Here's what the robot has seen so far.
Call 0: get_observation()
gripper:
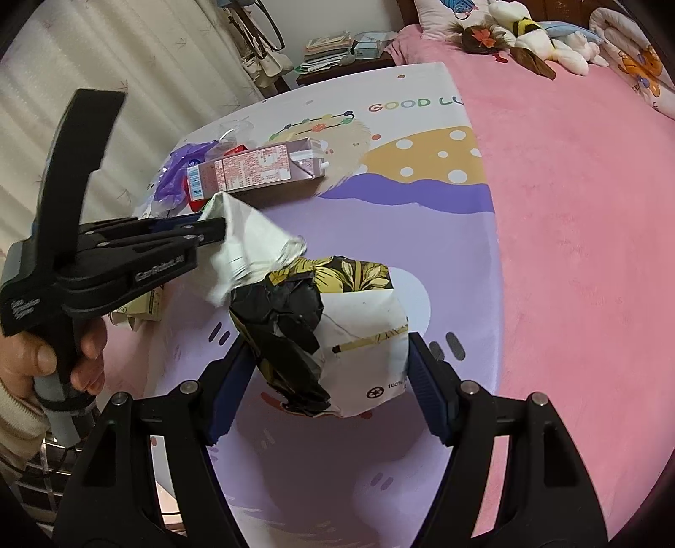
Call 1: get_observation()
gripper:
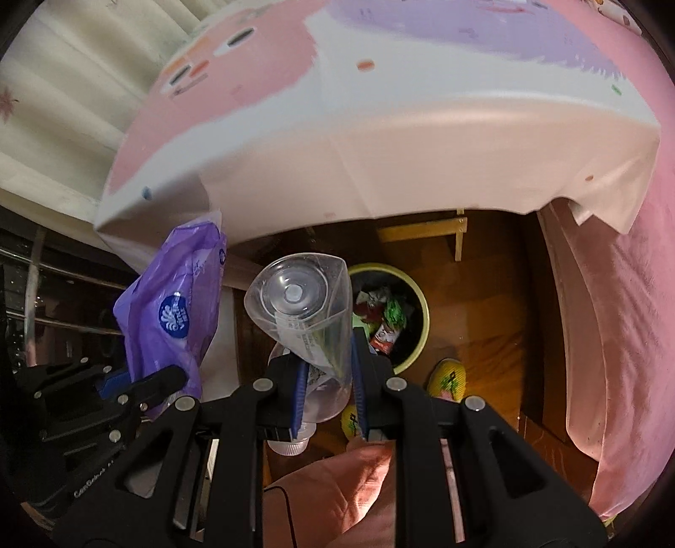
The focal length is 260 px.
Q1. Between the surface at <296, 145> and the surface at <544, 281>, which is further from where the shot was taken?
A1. surface at <544, 281>

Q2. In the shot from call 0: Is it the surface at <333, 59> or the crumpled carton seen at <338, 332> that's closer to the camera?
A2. crumpled carton seen at <338, 332>

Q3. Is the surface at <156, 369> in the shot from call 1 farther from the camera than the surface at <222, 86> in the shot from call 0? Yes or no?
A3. no

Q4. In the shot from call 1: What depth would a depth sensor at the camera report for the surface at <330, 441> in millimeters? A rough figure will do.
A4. 676

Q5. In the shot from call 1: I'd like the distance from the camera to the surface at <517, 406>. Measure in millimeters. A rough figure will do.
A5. 523

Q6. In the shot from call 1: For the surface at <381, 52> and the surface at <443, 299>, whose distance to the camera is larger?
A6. surface at <443, 299>

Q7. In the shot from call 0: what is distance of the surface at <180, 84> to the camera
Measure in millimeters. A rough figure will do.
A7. 568

